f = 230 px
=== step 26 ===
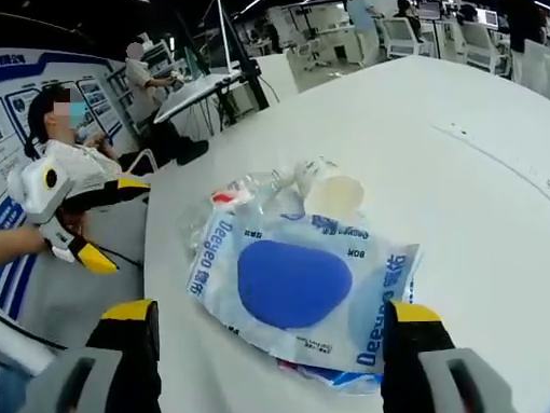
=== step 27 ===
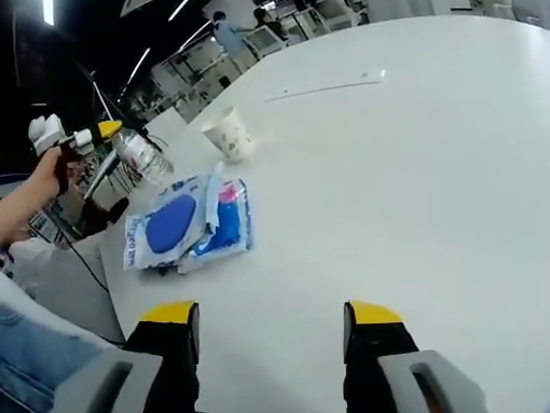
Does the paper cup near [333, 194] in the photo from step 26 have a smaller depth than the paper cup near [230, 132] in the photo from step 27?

Yes.

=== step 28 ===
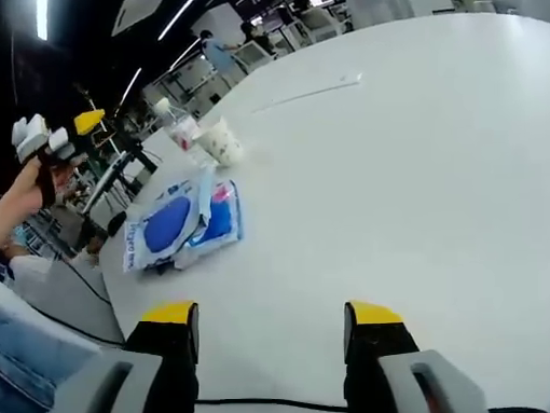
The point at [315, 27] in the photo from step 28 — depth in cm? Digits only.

206.8

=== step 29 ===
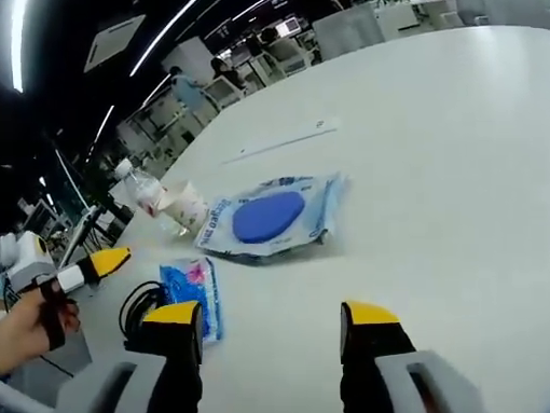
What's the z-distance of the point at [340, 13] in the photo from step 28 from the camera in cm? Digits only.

199.2

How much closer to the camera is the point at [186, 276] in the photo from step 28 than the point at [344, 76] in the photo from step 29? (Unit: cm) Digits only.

25.9

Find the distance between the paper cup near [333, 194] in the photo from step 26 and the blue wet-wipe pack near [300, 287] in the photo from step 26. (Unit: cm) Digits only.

11.1

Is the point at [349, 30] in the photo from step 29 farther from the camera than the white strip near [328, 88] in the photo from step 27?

Yes.

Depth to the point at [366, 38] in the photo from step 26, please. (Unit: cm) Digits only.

255.1

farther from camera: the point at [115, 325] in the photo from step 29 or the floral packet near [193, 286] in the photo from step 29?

point at [115, 325] in the photo from step 29

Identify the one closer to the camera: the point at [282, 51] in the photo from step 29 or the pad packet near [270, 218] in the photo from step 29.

pad packet near [270, 218] in the photo from step 29

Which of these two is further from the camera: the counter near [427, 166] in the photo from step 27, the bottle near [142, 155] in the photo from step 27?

bottle

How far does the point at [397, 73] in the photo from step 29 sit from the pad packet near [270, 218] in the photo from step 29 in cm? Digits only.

42.9

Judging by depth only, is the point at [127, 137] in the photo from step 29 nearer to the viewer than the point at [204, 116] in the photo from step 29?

No.

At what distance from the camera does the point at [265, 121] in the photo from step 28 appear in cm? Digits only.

46.2

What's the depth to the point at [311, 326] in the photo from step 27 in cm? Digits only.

16.0

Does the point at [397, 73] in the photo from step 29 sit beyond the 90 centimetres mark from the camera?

No.

